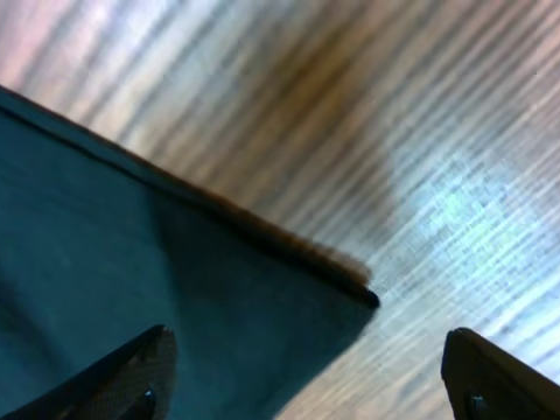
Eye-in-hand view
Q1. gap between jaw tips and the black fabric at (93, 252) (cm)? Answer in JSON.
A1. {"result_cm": 7.6}

